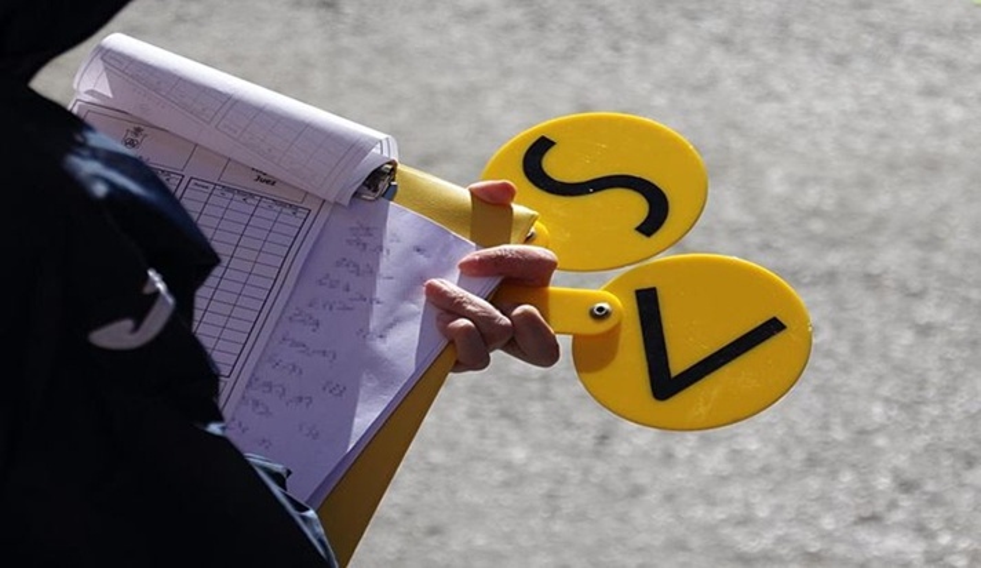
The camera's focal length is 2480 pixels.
[request] How far does the camera sit from the clipboard?
[reply] 1.45 meters
[request] The spot at pixel (597,248) is how far from the clipboard at (416,404)?
[reply] 0.18 meters
[request] Range to the spot at pixel (164,479)?
[reply] 1.18 meters
[request] Let me know the depth of the spot at pixel (597,248).
[reply] 1.56 meters
[request] In this picture, how far from the camera is the spot at pixel (437,264)?
[reply] 1.51 meters
